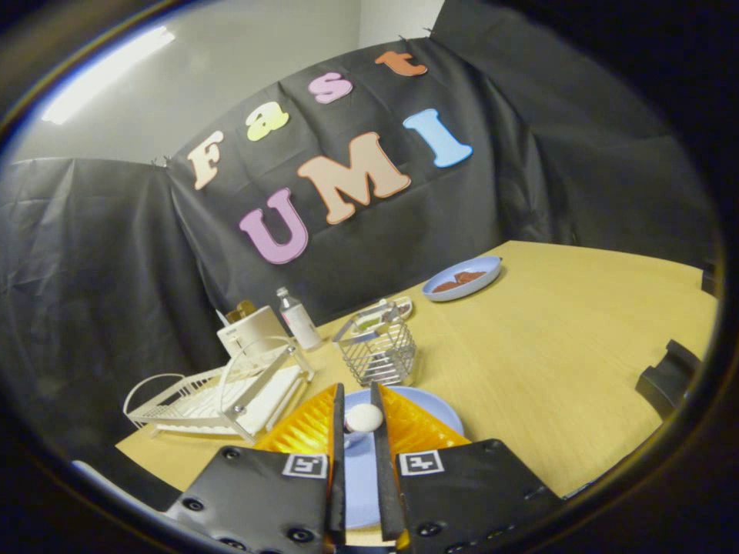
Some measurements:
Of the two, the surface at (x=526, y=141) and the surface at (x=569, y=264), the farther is the surface at (x=526, y=141).
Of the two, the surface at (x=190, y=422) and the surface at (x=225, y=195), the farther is the surface at (x=225, y=195).
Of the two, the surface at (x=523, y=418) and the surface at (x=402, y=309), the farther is the surface at (x=402, y=309).
